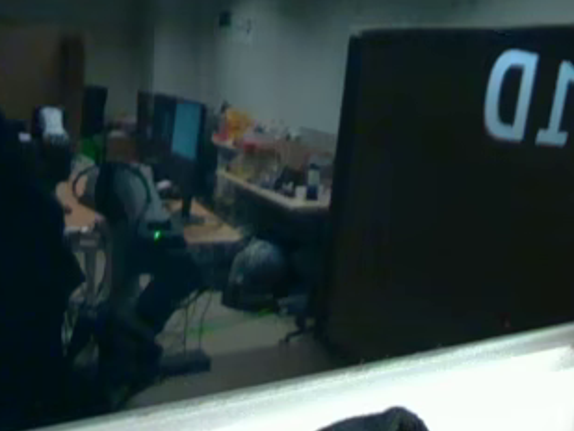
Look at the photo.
Question: Between the spot at pixel <526, 127> and the spot at pixel <550, 279>, what's the distance in centimetres?
Answer: about 19.8 cm

Question: Between the spot at pixel <264, 151> and the spot at pixel <428, 171>, what's the distance in centimetres?
Answer: about 16.5 cm

Question: Between the spot at pixel <207, 300> and the spot at pixel <69, 216>, what's the distance in centimetres?
Answer: about 11.7 cm

Question: The spot at pixel <550, 279> — depth in centimetres?
Answer: about 67.7 cm

Question: Please tell me the depth of the spot at pixel <526, 127> as seen from the camera. Measure in centimetres.
Answer: about 59.7 cm

Question: Let me know the depth of the spot at pixel <532, 149>. Measure in centimetres.
Answer: about 61.0 cm

Question: Now determine: the spot at pixel <264, 151> or the spot at pixel <428, 171>, which is farther from the camera?
Answer: the spot at pixel <428, 171>

Question: Depth reading at the spot at pixel <69, 216> in centimetres?
Answer: about 42.6 cm

